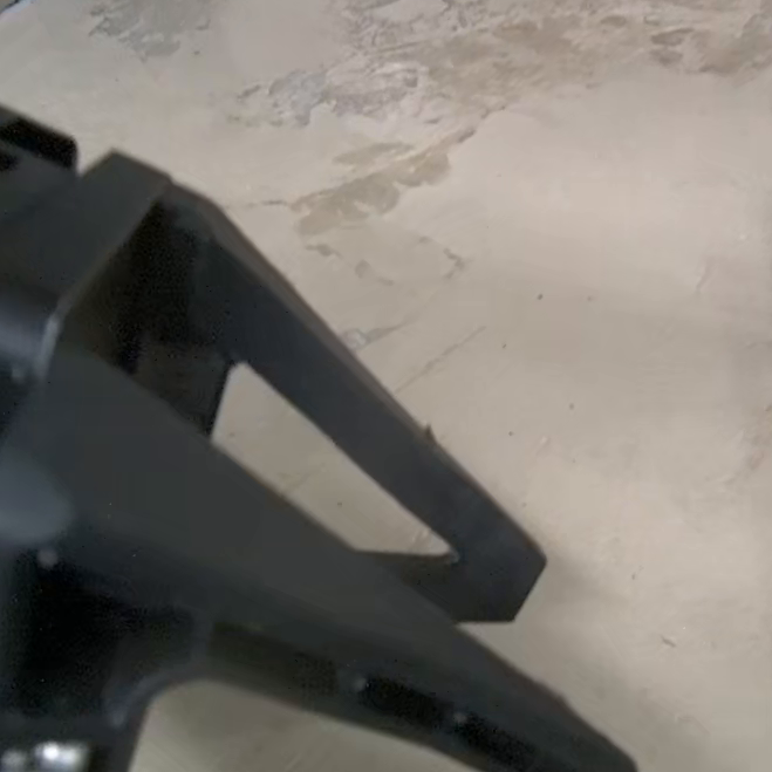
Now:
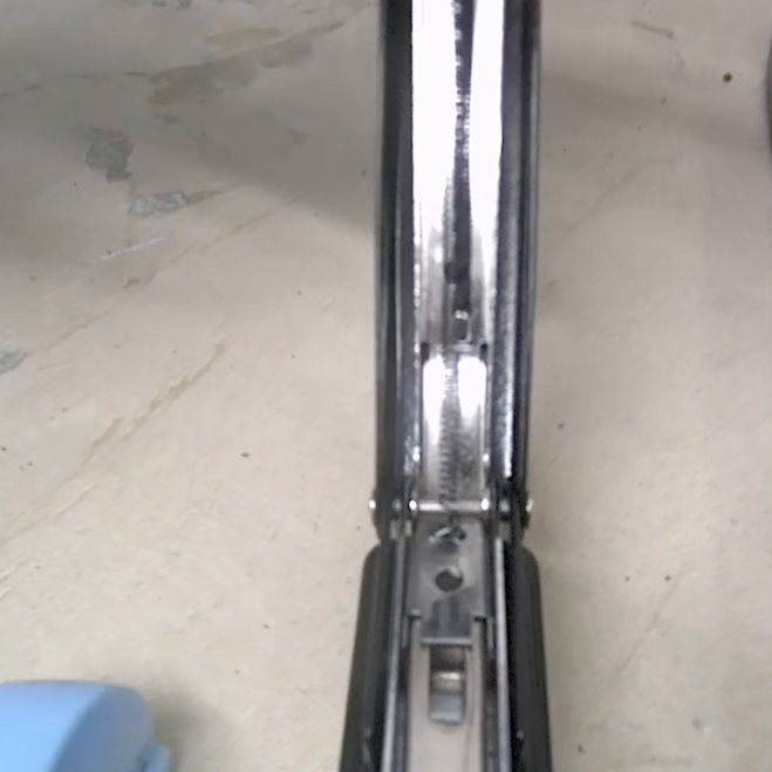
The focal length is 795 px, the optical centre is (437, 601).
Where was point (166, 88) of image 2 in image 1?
[310, 216]
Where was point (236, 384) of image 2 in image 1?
hidden
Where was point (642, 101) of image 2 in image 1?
out of view
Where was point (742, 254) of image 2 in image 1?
out of view
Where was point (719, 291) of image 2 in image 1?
out of view
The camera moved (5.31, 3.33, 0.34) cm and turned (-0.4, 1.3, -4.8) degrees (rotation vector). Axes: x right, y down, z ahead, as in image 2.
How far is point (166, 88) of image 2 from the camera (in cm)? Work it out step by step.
Match in image 1: (310, 216)
Lens distortion: small, but non-square pixels can throw off triangulation
Depth ≈ 27.2 cm
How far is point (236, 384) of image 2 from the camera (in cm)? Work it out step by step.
Match in image 1: hidden, so can't triangulate
Depth ≈ 18.7 cm
